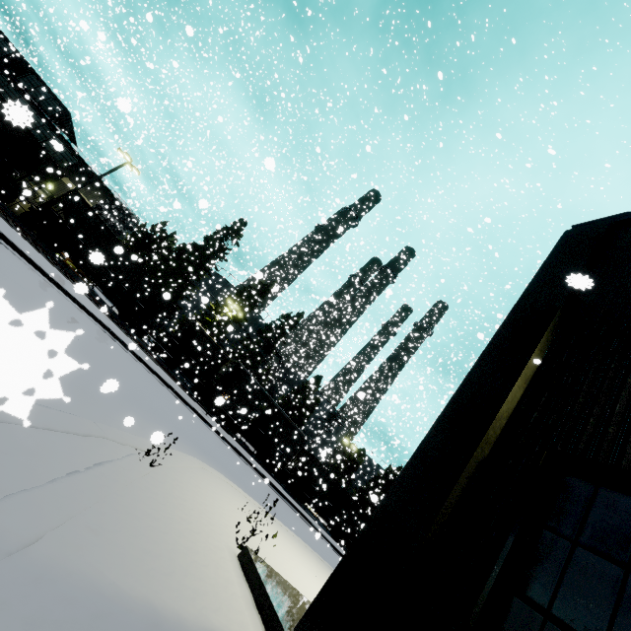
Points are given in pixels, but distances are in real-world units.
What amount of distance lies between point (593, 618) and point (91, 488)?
410 centimetres

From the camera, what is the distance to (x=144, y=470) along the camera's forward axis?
14.0ft

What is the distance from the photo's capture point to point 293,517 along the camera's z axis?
760 inches

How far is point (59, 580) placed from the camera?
1.83 metres

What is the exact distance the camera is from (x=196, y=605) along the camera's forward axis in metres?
2.78

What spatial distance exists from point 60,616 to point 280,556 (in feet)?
22.1

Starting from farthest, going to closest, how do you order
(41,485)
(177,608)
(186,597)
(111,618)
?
(186,597) → (177,608) → (41,485) → (111,618)

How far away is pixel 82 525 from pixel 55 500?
0.90ft

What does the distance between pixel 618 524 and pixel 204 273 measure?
43.6 m

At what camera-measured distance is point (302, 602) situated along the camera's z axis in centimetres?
473

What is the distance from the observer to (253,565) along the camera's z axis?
171 inches

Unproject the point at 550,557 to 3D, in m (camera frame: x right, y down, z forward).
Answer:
(1.99, 2.05, 2.67)

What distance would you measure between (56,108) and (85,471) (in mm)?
44328

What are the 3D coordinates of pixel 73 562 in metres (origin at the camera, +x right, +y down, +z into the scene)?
(-1.55, 1.58, 2.02)

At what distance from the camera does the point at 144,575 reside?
2.50m

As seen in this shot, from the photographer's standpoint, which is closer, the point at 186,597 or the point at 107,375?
the point at 186,597

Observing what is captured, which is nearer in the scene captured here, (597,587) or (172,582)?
(597,587)

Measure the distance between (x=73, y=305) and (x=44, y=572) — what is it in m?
15.7

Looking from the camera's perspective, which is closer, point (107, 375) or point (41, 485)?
point (41, 485)

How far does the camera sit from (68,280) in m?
18.6

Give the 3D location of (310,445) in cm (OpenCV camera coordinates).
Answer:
(-86, 2068, 5031)

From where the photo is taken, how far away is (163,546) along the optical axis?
3113 millimetres

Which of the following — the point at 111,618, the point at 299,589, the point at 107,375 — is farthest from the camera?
the point at 107,375
